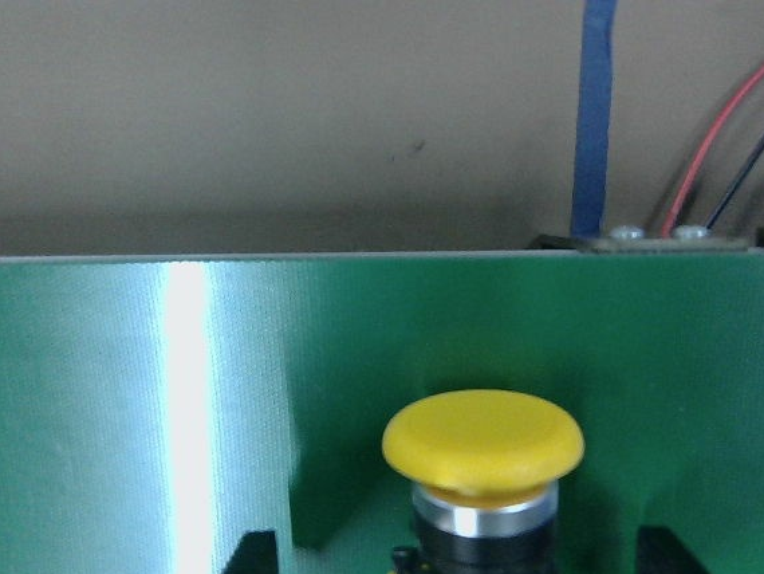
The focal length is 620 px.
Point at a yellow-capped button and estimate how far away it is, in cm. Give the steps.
Pixel: (480, 445)
Edges: (382, 448), (583, 448)
Apparent span = 583 - 382 = 201 px
Real span ~ 4.0 cm
Depth = focal length * real span / apparent span = 620 * 4.0 / 201 = 12.3 cm
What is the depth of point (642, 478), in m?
0.143
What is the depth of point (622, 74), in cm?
19.6
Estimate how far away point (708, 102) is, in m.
0.196
